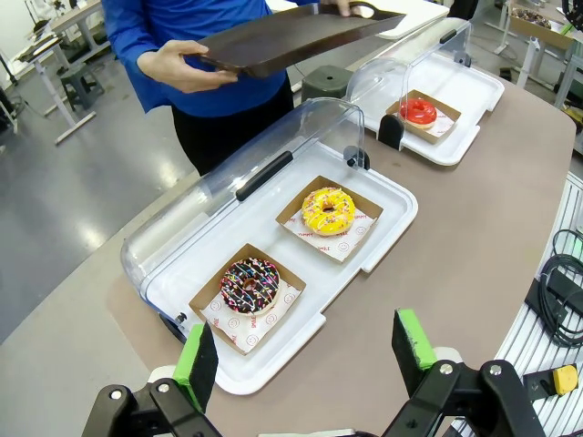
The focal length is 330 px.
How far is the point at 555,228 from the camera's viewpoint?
67.3cm

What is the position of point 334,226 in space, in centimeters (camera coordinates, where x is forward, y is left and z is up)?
(55.2, -7.2, -0.5)

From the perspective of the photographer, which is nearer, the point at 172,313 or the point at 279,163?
the point at 279,163

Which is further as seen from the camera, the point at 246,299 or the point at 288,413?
the point at 246,299

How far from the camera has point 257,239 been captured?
581 mm

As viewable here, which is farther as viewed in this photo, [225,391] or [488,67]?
[488,67]

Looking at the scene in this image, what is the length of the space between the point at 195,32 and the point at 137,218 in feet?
4.928

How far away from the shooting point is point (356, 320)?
0.489m

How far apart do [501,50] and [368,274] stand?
3402mm

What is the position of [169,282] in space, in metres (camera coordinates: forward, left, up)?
(0.554, 0.217, -0.106)

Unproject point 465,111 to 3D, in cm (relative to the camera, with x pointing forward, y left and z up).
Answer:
(72.5, -44.3, 28.4)

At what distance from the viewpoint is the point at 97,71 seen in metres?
3.256

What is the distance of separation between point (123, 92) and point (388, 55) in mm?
3009

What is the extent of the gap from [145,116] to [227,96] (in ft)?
7.041

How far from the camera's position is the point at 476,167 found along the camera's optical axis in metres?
0.629

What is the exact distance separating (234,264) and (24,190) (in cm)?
280.0

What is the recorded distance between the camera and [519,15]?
45.1 cm

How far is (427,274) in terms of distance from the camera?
1.687 ft

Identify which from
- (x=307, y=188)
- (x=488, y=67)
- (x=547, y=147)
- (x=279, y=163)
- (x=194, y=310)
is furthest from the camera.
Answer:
(x=488, y=67)

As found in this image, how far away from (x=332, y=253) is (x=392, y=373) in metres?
0.217

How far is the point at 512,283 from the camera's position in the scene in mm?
482

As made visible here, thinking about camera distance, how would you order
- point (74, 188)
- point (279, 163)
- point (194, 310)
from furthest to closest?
point (74, 188), point (194, 310), point (279, 163)

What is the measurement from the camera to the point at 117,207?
1.922 meters
